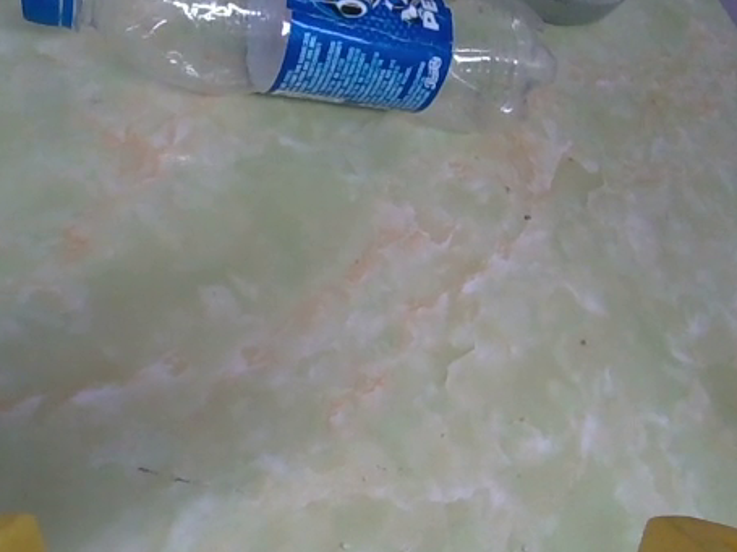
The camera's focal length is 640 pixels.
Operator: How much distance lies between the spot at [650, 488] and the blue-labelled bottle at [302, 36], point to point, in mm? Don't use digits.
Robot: Two hundred fifty-nine millimetres
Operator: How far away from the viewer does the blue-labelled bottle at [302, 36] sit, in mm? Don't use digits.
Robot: Two hundred fifty-five millimetres
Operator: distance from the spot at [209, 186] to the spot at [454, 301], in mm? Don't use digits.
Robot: One hundred twenty-two millimetres
